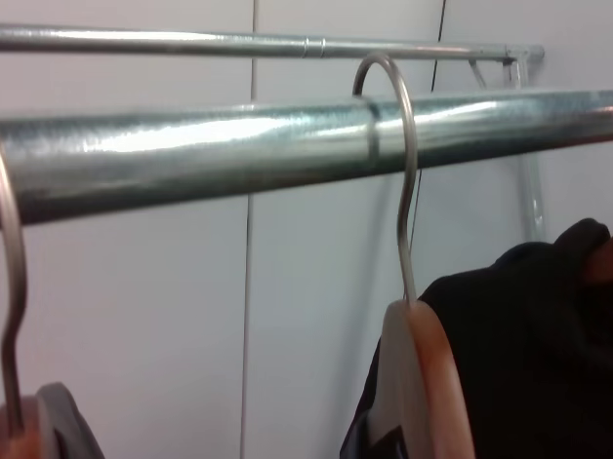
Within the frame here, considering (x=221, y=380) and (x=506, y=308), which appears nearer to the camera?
(x=506, y=308)

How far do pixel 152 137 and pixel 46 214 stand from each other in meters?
0.031

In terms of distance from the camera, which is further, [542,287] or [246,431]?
[246,431]

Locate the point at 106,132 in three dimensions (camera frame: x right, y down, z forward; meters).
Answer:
(-0.048, -0.024, 0.146)

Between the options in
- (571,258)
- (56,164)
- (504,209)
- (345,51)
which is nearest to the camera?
(56,164)

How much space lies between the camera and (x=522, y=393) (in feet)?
1.460

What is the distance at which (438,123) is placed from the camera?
202 mm

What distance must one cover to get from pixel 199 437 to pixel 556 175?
81.0cm

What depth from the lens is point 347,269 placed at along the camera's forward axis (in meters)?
1.171

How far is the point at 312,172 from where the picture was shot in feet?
0.587

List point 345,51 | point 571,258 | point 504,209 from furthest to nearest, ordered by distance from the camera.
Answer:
point 504,209
point 345,51
point 571,258

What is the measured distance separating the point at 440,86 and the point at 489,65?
160mm

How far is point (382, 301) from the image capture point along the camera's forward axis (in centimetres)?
124.8

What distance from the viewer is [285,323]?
114.4cm

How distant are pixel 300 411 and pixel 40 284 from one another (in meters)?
0.594

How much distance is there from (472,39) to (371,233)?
15.40 inches

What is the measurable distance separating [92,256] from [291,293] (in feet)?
1.207

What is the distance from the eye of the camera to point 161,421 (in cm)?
111.5

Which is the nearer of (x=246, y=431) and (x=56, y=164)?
(x=56, y=164)

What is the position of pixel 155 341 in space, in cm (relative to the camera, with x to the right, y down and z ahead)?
(-26.4, 19.7, 104.5)

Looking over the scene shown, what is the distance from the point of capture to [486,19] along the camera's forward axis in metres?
1.014

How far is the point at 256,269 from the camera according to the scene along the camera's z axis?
1.074 m

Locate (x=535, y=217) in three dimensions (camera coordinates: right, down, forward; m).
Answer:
(0.346, -0.018, 0.913)
